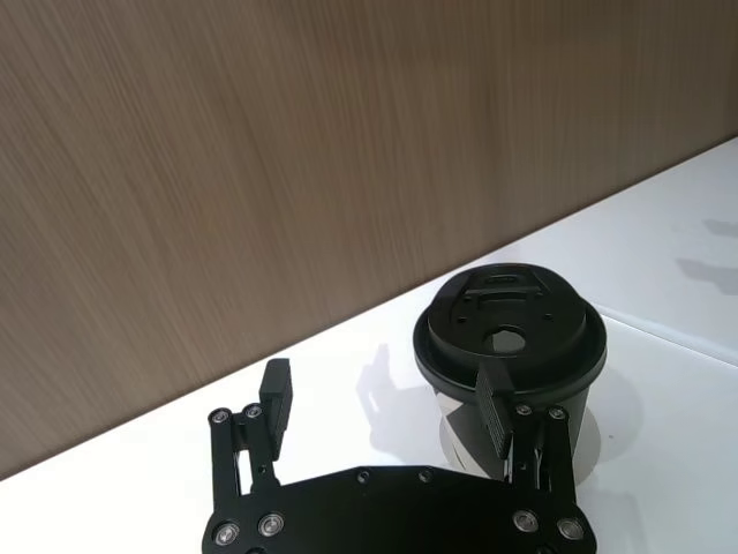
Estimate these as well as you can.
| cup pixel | x=510, y=346 |
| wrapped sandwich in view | No. |
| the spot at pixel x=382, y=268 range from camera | 0.40 m. |
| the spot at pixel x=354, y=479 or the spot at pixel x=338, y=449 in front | The spot at pixel x=354, y=479. |
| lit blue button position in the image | Not found. |
